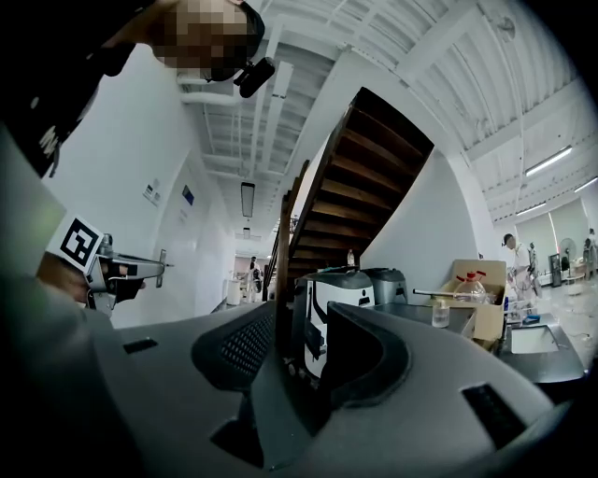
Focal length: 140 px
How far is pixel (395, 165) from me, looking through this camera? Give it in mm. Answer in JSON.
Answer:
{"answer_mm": 1331}
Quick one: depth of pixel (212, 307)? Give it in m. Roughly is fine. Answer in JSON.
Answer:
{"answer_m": 2.61}
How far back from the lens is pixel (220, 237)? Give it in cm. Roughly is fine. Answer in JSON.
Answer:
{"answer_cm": 307}
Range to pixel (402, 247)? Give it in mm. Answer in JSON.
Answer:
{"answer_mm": 1624}
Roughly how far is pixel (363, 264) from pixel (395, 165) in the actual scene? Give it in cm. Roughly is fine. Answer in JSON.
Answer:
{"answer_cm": 157}
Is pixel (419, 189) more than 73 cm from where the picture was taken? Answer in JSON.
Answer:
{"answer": true}
